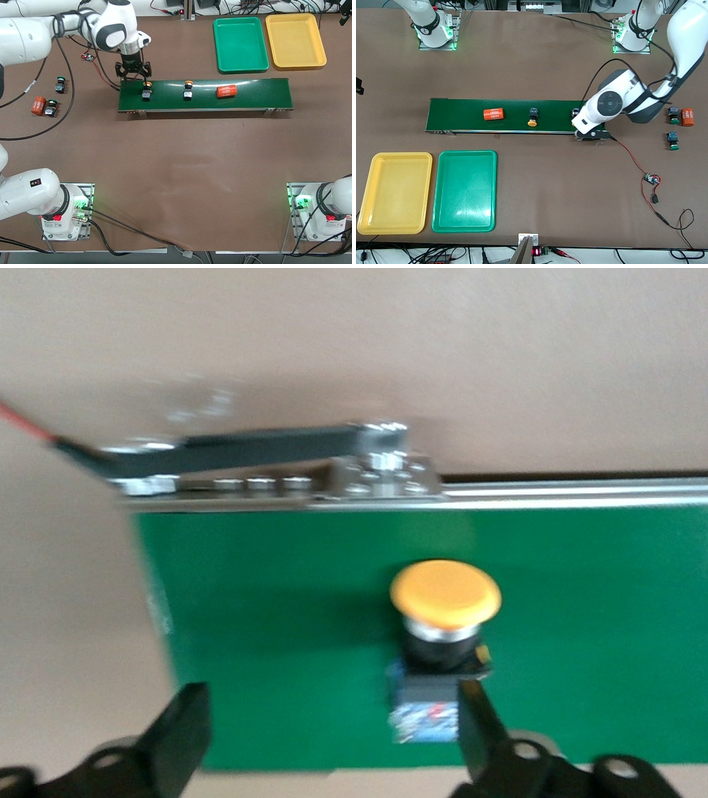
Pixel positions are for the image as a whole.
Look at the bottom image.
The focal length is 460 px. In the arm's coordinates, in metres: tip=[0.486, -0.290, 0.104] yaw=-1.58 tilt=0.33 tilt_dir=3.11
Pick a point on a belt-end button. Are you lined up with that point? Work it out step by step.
Belt-end button: pixel (444, 606)
Going straight down, the gripper lands at: (341, 623)
Offset right in the image ≈ 0.042 m
Offset up in the image ≈ 0.020 m
Image right, in the arm's axes = (cos(yaw), sin(yaw)) = (cos(-1.58), sin(-1.58)) = (-0.009, -1.000)
Image up, in the arm's axes = (-sin(yaw), cos(yaw)) = (1.000, -0.009)
Move = offset right × image right + offset up × image up = 0.042 × (-0.009, -1.000) + 0.020 × (1.000, -0.009) = (0.020, -0.042) m
Goal = tip + move = (0.486, -0.290) + (0.020, -0.042) = (0.506, -0.332) m
Length of the move = √(0.020² + (-0.042)²) = 0.047 m
Lined up (within 0.02 m)? 0.047 ≥ 0.02, so no
